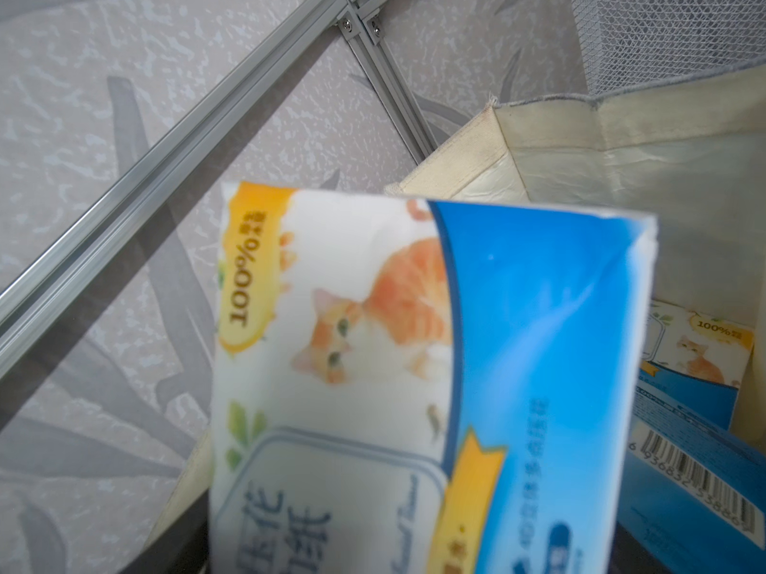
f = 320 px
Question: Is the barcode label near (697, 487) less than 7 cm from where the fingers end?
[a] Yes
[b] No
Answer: [b] No

